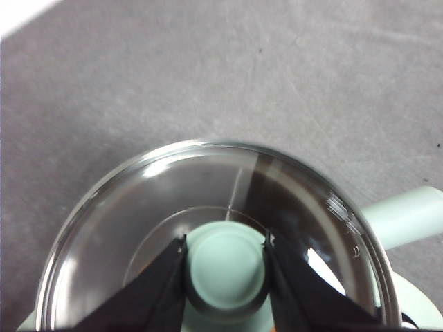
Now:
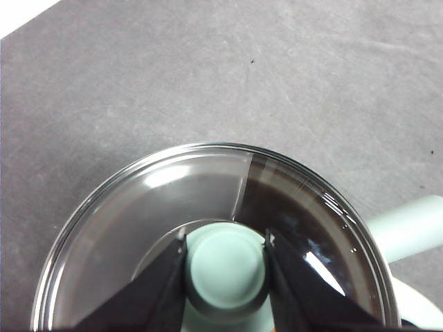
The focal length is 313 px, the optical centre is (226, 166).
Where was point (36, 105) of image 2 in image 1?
[48, 92]
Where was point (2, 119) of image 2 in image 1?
[16, 104]
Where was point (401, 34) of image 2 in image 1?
[414, 24]
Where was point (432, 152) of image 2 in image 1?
[438, 145]
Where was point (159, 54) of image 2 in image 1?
[168, 42]
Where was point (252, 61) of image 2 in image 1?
[260, 51]
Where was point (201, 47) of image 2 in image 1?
[210, 36]
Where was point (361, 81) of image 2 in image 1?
[370, 72]
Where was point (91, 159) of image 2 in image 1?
[100, 145]
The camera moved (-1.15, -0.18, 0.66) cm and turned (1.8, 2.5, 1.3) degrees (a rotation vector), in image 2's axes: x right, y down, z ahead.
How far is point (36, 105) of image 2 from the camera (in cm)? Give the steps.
In image 1: (48, 92)
Lens distortion: small
With the camera's turn undone = (48, 92) rotated by (-1.8, -2.5, -1.3) degrees = (29, 105)
Shift in x = 29 - 36 = -7 px, too small to triangulate
Estimated depth ≈ 36.1 cm
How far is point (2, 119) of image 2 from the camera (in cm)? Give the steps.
In image 1: (16, 104)
Lens distortion: small
With the camera's turn undone = (16, 104) rotated by (-1.8, -2.5, -1.3) degrees = (-4, 117)
Shift in x = -4 - 2 = -6 px, too small to triangulate
Estimated depth ≈ 34.9 cm
